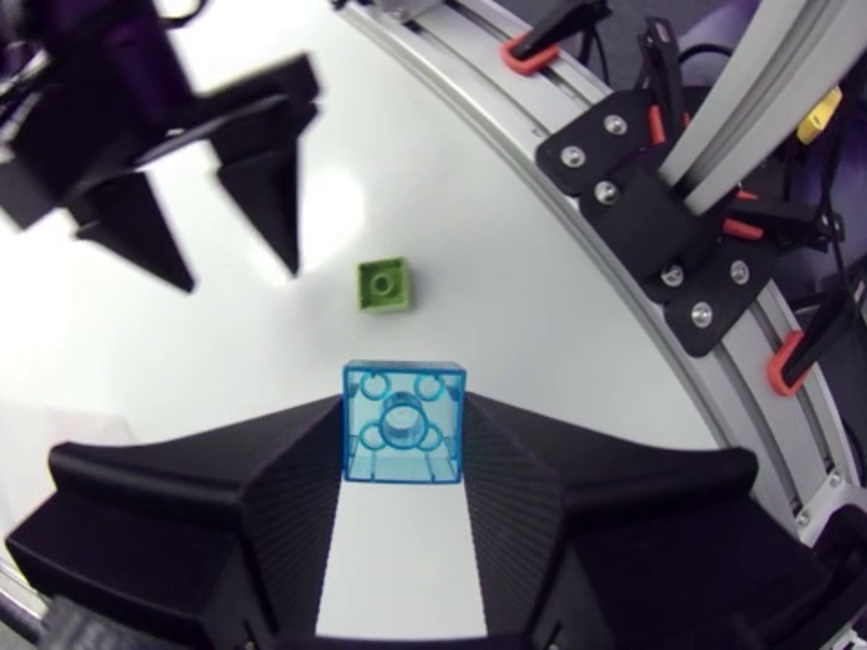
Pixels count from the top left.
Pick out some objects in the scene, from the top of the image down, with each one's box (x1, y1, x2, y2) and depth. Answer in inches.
- black metal bracket: [536, 18, 844, 358]; 7.5 in
- red clamp: [500, 34, 560, 76]; 9.2 in
- green toy brick: [358, 258, 412, 312]; 10.6 in

